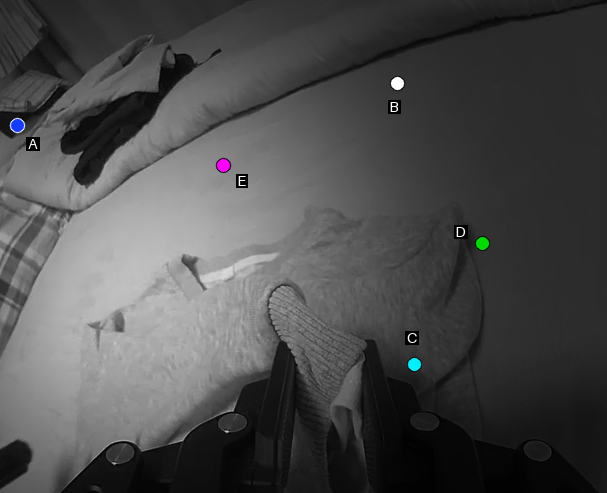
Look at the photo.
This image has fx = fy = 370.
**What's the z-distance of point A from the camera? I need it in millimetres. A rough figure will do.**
From where the picture was taken, point A is about 874mm away.

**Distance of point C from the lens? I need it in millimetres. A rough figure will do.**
The image puts point C at a depth of 149mm.

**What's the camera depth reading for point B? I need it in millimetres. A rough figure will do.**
The camera's distance to point B comes out to 340mm.

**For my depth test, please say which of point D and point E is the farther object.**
Of point D and point E, the camera is farther from point E.

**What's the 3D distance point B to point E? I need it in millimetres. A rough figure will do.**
The Euclidean distance from point B to point E measures 218mm.

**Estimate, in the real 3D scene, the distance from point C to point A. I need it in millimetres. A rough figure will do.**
The direct distance between point C and point A works out to 1270mm.

